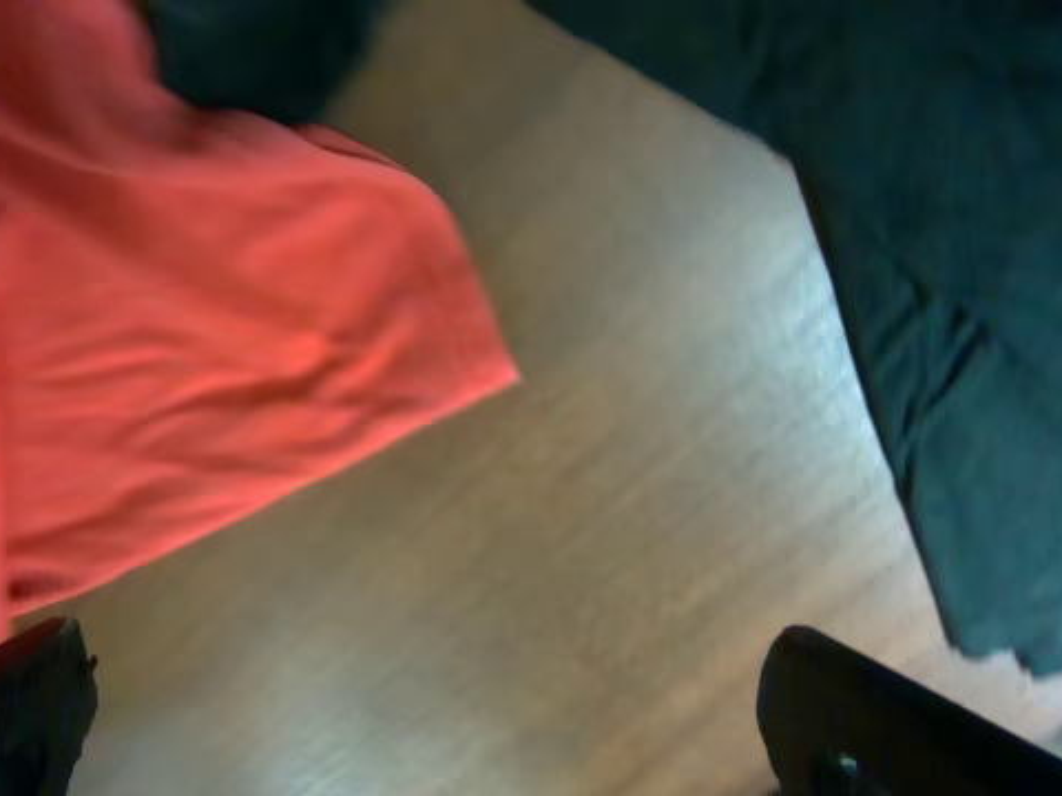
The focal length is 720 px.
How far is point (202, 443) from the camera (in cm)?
27.9
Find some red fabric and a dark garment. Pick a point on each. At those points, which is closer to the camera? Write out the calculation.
Red fabric: pixel (105, 306), depth ≈ 26.0 cm
Dark garment: pixel (257, 56), depth ≈ 22.4 cm
Depths: 22.4 < 26.0
Answer: dark garment
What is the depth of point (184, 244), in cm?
25.1
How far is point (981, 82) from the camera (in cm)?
22.4
